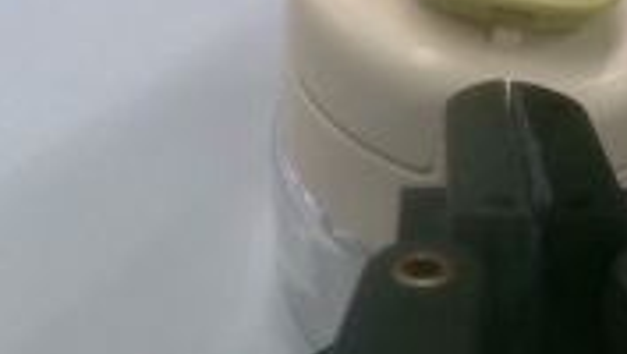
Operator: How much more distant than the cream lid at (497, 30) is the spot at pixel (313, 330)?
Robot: 100mm
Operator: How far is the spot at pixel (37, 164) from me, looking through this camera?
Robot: 248mm
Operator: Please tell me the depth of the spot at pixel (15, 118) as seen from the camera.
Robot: 260mm
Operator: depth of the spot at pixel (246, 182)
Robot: 245mm
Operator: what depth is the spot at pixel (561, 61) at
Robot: 97mm
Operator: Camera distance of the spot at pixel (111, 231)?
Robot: 233mm
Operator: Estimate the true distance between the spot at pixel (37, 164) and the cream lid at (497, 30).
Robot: 186mm
